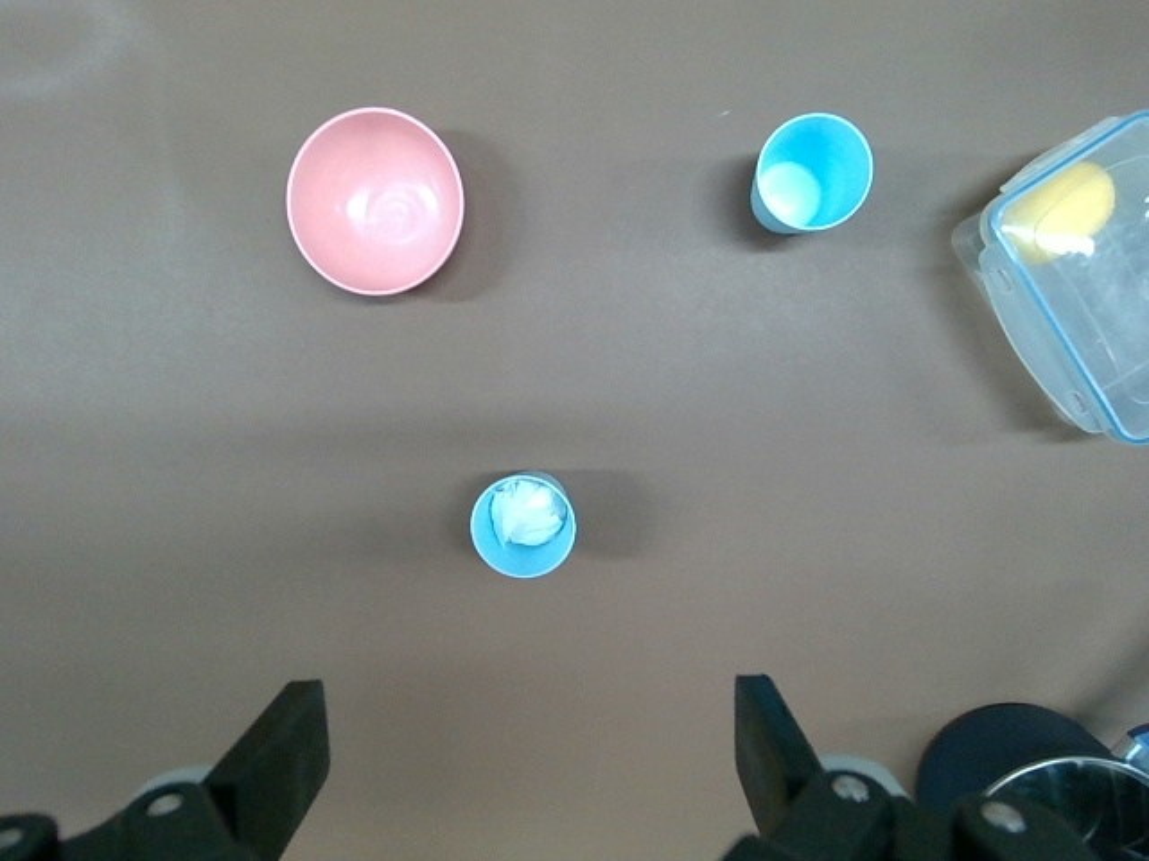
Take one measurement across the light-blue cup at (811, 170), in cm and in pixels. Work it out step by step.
Real span ≈ 8.7 cm
Opposite edges: (811, 113), (811, 230)
Span in pixels = 230 − 113 = 117 px
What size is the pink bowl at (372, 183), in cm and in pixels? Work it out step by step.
Real span ≈ 13.6 cm
Opposite edges: (375, 108), (375, 295)
Span in pixels = 295 − 108 = 187 px
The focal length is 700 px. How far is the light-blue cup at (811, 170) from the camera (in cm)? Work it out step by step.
Depth = focal length × real span / span in pixels = 700 × 8.7 / 117 = 52.1 cm
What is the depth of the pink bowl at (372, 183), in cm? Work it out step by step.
Depth = focal length × real span / span in pixels = 700 × 13.6 / 187 = 50.9 cm
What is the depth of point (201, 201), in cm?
57.1
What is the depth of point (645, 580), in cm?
58.7
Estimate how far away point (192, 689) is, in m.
0.63
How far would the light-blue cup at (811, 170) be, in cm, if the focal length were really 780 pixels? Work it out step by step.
Depth = focal length × real span / span in pixels = 780 × 8.7 / 117 = 58.0 cm
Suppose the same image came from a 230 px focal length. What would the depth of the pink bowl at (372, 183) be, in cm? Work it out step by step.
Depth = focal length × real span / span in pixels = 230 × 13.6 / 187 = 16.7 cm
